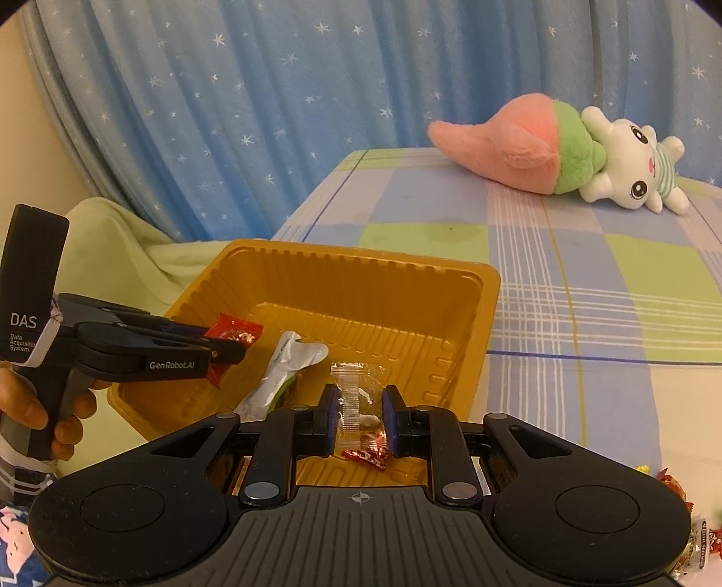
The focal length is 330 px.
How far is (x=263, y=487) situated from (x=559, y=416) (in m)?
0.227

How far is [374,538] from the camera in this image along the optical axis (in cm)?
4.6

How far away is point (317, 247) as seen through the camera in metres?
0.299

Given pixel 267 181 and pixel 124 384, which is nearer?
pixel 124 384

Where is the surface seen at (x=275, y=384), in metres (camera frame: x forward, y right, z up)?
(0.252, -0.066, -0.056)

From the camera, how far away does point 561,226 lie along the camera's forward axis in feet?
1.117

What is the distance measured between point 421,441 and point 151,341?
15.1 cm

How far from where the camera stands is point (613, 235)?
12.20 inches

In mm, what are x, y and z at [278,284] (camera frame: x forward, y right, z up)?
(337, -83, 29)

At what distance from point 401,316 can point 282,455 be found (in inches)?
8.83

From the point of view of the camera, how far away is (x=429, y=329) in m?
0.280

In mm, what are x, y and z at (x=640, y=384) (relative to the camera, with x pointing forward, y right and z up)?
(199, 227, -58)

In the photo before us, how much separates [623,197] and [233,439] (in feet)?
1.559

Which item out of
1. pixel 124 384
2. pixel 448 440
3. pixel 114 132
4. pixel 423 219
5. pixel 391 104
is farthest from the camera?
pixel 114 132

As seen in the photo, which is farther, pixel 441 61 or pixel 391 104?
pixel 391 104

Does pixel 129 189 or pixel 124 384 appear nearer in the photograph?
pixel 124 384

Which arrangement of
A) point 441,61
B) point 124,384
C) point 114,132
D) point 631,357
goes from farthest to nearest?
1. point 114,132
2. point 441,61
3. point 124,384
4. point 631,357

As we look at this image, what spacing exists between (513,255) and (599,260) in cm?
10.2

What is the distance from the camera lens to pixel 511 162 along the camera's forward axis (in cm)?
34.5

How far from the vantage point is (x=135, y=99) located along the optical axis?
64.2 centimetres

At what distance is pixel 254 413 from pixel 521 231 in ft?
1.093

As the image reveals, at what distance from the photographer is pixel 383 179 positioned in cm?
50.4

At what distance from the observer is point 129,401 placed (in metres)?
0.235
